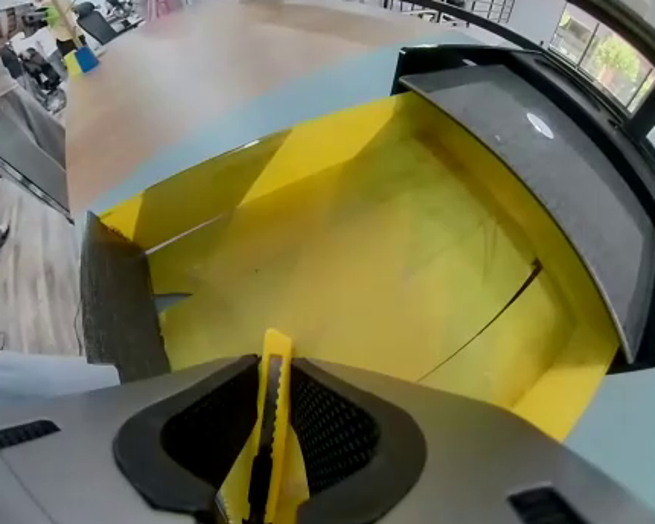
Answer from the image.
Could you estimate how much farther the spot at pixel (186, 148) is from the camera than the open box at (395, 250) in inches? 1.3 inches
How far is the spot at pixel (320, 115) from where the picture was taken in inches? 7.6 inches
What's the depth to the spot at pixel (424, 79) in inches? 4.7 inches
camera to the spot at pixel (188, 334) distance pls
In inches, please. 4.2 inches
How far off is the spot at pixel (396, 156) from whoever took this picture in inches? 6.3 inches
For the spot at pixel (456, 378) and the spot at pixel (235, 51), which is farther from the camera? the spot at pixel (235, 51)
